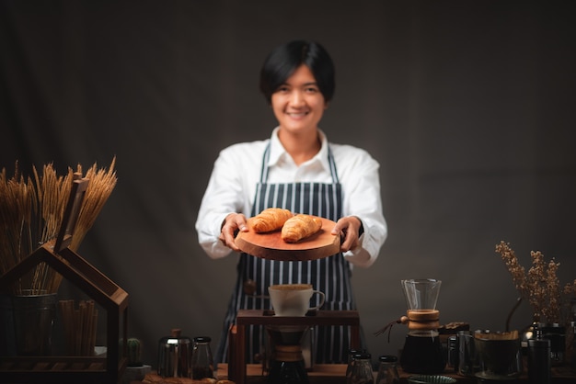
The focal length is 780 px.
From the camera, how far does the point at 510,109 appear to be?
15.3ft

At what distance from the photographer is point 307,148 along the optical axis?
3.70 meters

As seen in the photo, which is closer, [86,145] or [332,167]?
[332,167]

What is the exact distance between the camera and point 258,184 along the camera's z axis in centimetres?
359

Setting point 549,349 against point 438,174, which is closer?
point 549,349

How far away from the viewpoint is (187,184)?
4668 mm

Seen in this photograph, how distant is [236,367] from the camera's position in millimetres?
2418

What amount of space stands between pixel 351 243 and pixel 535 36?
247 cm

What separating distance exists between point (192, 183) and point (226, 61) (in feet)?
2.50

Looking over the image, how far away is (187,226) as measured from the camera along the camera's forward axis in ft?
15.3

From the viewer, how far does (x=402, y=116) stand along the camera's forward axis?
4707mm

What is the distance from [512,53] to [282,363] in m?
2.95

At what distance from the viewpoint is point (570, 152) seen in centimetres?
461

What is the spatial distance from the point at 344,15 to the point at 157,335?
2.23m

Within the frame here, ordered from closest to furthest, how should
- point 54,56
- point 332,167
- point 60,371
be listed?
1. point 60,371
2. point 332,167
3. point 54,56

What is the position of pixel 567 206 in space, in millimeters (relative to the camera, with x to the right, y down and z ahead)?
(1660, 85, 4613)

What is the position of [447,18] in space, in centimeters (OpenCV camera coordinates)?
(96, -104, 464)

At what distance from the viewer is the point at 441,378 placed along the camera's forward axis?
7.45 ft

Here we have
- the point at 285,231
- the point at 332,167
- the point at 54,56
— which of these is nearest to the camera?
the point at 285,231

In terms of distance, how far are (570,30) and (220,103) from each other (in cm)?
212

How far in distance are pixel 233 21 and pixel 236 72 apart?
11.8 inches

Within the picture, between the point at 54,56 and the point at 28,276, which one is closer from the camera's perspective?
the point at 28,276

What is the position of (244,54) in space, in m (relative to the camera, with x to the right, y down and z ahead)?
(-0.26, -0.83, 4.66)
